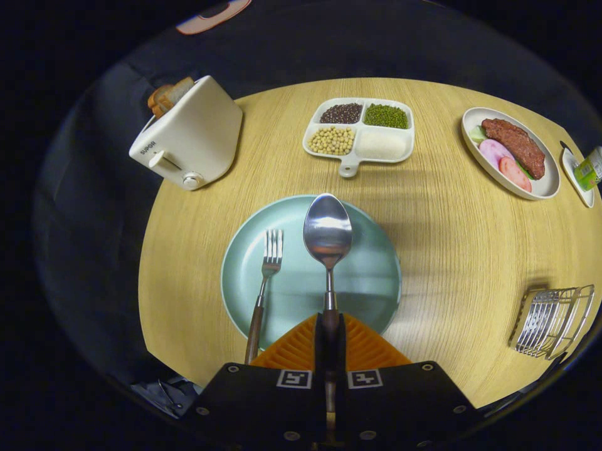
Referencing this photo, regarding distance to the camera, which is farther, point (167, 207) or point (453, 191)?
point (167, 207)

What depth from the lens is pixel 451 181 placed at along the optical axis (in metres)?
0.211

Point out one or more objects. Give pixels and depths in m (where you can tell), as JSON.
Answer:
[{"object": "holder", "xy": [553, 320]}, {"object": "spoon", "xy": [328, 234], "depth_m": 0.167}, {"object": "plate", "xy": [372, 285], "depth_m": 0.198}]

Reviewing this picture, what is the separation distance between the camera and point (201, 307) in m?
0.278

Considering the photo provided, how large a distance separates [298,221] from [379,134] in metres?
0.186

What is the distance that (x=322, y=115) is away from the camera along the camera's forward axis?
31.5cm

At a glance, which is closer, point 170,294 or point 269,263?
point 269,263

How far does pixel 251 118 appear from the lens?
1.356 ft

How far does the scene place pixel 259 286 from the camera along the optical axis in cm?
24.6

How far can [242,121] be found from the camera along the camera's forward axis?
418mm

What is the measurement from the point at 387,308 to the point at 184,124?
1.186ft

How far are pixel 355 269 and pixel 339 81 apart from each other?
19.36 inches

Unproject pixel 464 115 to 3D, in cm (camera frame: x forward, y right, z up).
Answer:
(19.8, 24.3, 20.7)

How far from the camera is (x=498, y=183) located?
0.594ft

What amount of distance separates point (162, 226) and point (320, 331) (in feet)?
1.428

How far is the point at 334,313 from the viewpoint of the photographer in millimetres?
129

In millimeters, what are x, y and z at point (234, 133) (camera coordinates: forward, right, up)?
(357, -138, 209)

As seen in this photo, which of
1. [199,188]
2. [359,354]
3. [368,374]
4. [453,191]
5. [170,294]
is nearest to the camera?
[368,374]
